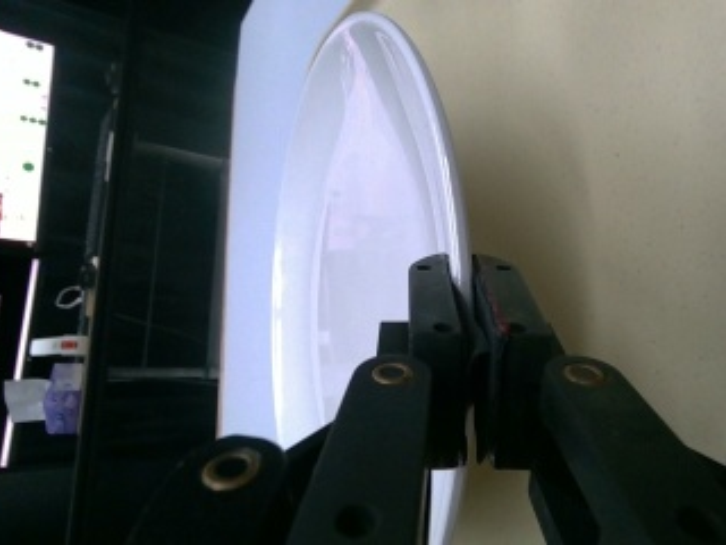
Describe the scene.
A black two-fingered gripper is holding the edge of a shiny white oval-looking dish beside a plain beige surface. On the left is a dark area with part of a bright screen, a purple tissue box and a few small items. The view appears turned sideways.
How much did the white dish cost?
The photo can't show what the dish cost.
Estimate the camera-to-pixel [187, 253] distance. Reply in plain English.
Close to 1.77 m.
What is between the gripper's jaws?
The rim of a white dish.
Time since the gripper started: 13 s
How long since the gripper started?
It has been 13 seconds since the gripper started.
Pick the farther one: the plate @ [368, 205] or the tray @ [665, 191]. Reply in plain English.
It would be the plate.
